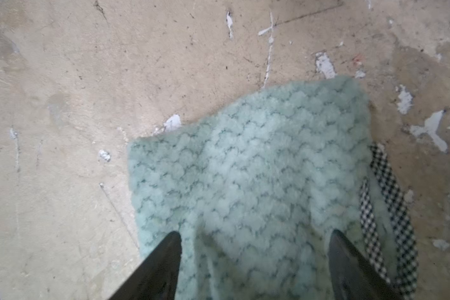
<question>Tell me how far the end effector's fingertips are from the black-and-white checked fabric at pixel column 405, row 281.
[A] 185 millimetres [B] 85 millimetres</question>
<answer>B</answer>
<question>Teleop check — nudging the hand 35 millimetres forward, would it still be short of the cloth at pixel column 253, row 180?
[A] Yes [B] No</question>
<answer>B</answer>
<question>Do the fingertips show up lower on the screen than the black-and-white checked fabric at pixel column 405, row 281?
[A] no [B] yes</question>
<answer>A</answer>
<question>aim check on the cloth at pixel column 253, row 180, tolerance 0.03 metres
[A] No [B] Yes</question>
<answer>B</answer>
